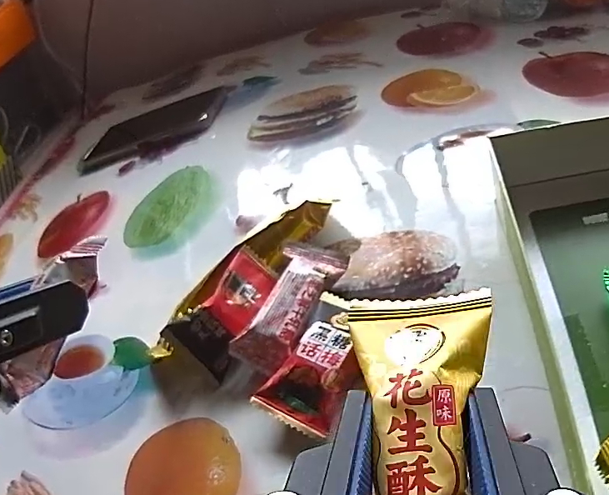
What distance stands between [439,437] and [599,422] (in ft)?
0.32

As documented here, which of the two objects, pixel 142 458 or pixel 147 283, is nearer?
pixel 142 458

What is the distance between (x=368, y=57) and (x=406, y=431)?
0.43 metres

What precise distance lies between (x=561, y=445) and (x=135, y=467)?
19.2 cm

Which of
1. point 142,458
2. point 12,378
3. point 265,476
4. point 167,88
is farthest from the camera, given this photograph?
point 167,88

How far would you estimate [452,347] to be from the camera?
0.12 meters

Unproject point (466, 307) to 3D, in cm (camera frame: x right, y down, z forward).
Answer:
(4.2, 1.6, 12.8)

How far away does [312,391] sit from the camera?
0.20m

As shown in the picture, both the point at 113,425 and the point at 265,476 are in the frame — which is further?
the point at 113,425

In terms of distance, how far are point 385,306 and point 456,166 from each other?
18.6 cm

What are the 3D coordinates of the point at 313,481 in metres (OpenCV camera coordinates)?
(0.000, 0.043, 0.088)

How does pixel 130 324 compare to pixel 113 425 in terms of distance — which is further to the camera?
pixel 130 324

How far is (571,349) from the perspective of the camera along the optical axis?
0.603 feet

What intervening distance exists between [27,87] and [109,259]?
49.5cm

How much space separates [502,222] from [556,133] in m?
0.06

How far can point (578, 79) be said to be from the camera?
1.079 ft

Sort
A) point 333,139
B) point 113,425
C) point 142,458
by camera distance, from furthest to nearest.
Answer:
1. point 333,139
2. point 113,425
3. point 142,458

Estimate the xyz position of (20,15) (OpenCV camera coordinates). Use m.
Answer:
(-0.436, -0.335, 0.619)

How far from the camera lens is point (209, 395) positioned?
241 millimetres

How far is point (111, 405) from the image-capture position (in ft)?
0.85

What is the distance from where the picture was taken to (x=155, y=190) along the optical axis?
41.3cm

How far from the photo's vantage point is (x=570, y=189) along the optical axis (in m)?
0.25

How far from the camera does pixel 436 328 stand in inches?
4.94
